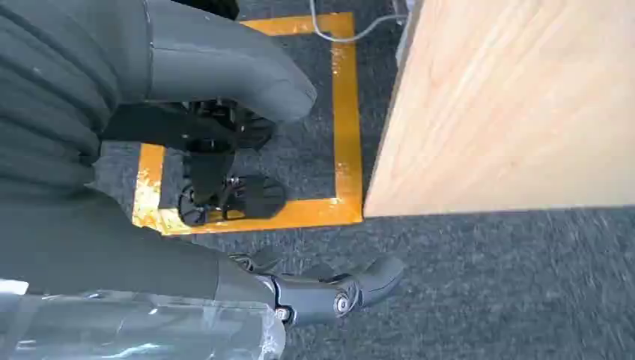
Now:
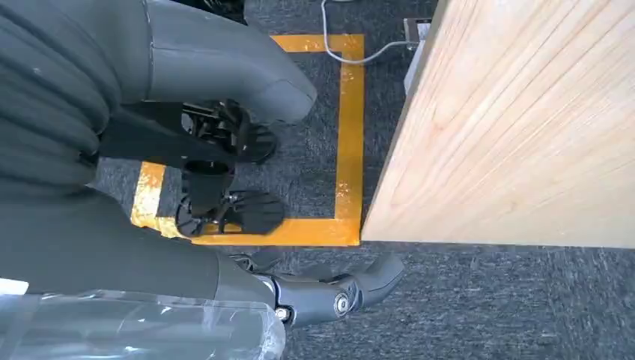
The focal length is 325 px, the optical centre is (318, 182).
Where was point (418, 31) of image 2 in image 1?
[407, 5]
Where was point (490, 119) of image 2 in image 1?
[487, 69]
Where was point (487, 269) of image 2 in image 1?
[490, 236]
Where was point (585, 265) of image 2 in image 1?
[586, 224]
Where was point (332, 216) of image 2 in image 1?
[334, 195]
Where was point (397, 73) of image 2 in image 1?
[388, 49]
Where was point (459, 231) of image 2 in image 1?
[460, 199]
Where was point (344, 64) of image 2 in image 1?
[334, 44]
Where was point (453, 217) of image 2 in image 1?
[454, 183]
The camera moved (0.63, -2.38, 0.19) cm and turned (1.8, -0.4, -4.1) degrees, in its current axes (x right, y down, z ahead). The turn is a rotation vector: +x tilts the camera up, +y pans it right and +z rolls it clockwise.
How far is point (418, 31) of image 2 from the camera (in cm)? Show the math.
In image 1: (407, 5)
Lens distortion: small
Without the rotation = (407, 5) rotated by (-1.8, 0.4, 4.1) degrees = (420, 24)
Parallax in y = 24 - 31 = -7 px, too small to triangulate
Depth by eye: about 98.5 cm
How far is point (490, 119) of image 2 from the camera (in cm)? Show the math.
In image 1: (487, 69)
Lens distortion: small
Without the rotation = (487, 69) rotated by (-1.8, 0.4, 4.1) degrees = (495, 92)
Parallax in y = 92 - 119 = -27 px
Pixels from centre = 92 - 182 = -90 px
Depth = (focal length * move down - pixels from centre * move ahead) / parallax = (325 * (-2.38) - (-90) * 0.19) / (-27) = (-773.5 - (-17.1)) / (-27) = -756.4 / (-27) = 28.0 cm
